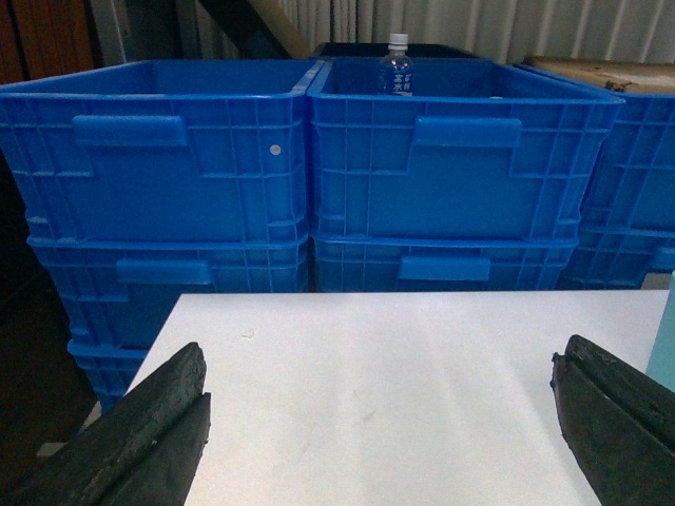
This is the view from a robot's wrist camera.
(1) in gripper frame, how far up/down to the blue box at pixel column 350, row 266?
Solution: 0.197 m down
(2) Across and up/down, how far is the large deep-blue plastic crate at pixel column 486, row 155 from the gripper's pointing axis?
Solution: 0.139 m to the right, 0.060 m down
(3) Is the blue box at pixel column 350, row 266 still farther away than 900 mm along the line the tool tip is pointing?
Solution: No
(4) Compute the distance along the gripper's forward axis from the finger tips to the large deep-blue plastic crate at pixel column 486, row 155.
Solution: 0.367 m
